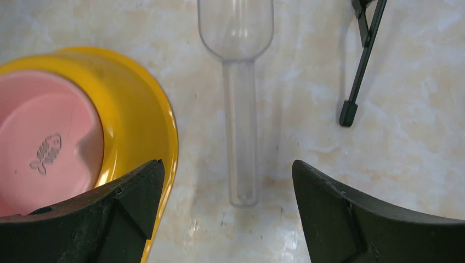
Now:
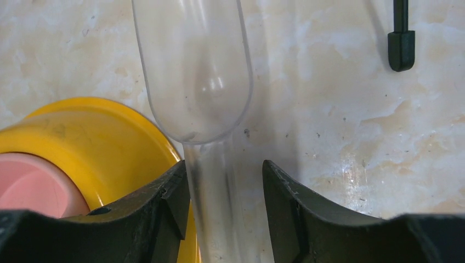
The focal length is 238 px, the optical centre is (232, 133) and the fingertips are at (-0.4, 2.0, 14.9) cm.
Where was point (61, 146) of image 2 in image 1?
[98, 85]
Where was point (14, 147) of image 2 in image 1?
[59, 70]
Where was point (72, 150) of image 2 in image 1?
[106, 92]
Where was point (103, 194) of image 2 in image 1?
[116, 130]
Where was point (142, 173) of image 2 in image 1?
[146, 126]
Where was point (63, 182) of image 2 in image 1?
[92, 111]
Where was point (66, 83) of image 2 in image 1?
[108, 36]
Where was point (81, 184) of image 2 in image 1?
[104, 118]
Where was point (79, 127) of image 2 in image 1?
[113, 76]
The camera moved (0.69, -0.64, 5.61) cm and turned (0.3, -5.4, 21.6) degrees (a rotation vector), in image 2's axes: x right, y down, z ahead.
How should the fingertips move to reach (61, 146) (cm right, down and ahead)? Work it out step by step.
Same point in image 1: (98, 85)
Lens distortion: small
Without the rotation = (98, 85) rotated by (-0.3, 5.4, -21.6) degrees = (118, 135)
Disparity in x = 118 - 61 = 57 px
Pixels from centre = 118 - 232 = -114 px
Depth = (focal length × move right - pixels from centre × move ahead) / disparity = (238 × 0.69 - (-114) × 5.61) / 57 = (164.22 - (-639.54)) / 57 = 803.76 / 57 = 14.1 cm
Right of the camera ≈ -10.3 cm
Down from the camera ≈ 0.8 cm
Offset = (right, down, depth) - fingertips = (-10.3, 0.8, 14.1) - (-0.4, 2.0, 14.9) = (-9.9, -1.2, -0.8) cm
Between the fingers? no
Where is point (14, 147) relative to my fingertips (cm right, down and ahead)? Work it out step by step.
Same point in image 1: (59, 70)
Lens distortion: small
Without the rotation = (59, 70) rotated by (-0.3, 5.4, -21.6) degrees = (81, 135)
Disparity in x = 81 - 14 = 67 px
Pixels from centre = 81 - 232 = -151 px
Depth = (focal length × move right - pixels from centre × move ahead) / disparity = (238 × 0.69 - (-151) × 5.61) / 67 = (164.22 - (-847.11)) / 67 = 1011.33 / 67 = 15.1 cm
Right of the camera ≈ -14.1 cm
Down from the camera ≈ 0.9 cm
Offset = (right, down, depth) - fingertips = (-14.1, 0.9, 15.1) - (-0.4, 2.0, 14.9) = (-13.7, -1.1, 0.2) cm
Between the fingers? no
